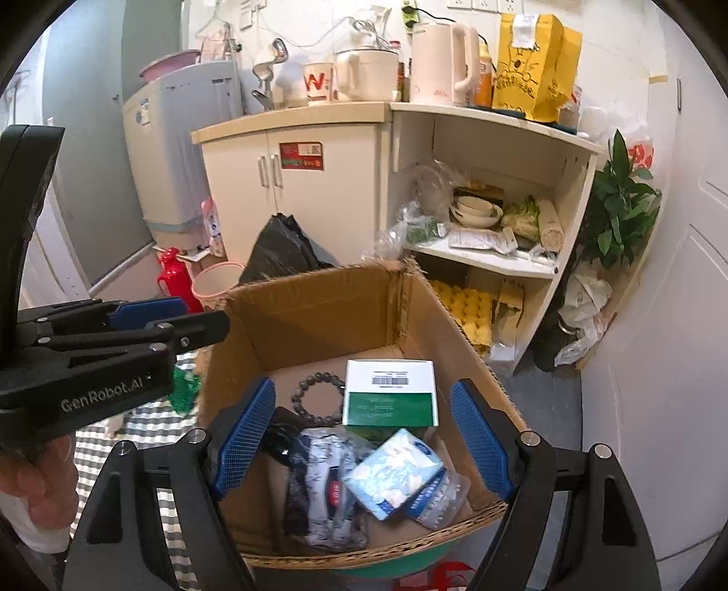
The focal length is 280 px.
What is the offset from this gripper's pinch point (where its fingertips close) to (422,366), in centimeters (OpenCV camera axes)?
(6.1, 2.8, 16.0)

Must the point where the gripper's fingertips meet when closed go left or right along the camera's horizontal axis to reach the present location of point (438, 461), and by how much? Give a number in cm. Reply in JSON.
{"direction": "right", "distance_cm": 6.2}

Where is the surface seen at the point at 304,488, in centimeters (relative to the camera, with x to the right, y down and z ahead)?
(-5.4, 16.7, 21.4)

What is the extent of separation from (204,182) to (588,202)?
1320mm

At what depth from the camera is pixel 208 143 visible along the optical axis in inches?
29.54

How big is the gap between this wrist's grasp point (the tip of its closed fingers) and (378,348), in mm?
282

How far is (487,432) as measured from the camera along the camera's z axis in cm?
8.1

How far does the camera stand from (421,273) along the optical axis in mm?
308

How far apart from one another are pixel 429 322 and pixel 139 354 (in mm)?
268

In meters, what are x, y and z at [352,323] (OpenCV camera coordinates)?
(-0.015, 0.024, 0.366)

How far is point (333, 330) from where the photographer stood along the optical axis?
0.365 meters

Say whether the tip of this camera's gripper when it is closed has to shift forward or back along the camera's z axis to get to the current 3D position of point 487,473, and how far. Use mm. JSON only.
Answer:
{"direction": "back", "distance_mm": 55}

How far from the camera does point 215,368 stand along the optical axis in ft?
0.744

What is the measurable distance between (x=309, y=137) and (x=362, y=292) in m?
0.515

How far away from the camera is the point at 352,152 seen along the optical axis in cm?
59.9

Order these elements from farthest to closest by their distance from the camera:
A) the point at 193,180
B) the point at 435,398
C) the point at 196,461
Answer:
the point at 193,180 > the point at 435,398 > the point at 196,461

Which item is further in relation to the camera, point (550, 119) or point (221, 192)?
point (221, 192)

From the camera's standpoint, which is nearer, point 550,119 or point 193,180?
point 550,119

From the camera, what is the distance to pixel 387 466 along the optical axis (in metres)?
0.208

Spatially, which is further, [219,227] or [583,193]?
[219,227]

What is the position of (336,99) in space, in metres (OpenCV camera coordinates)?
(-0.071, -0.546, 0.599)

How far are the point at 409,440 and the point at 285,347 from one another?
20.9cm

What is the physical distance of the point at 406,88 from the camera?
579 mm

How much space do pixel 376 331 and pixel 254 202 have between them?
69.1 cm

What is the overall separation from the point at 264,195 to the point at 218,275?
455mm

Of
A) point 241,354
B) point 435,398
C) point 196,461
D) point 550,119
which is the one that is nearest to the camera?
point 196,461

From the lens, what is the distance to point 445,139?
81.9 centimetres
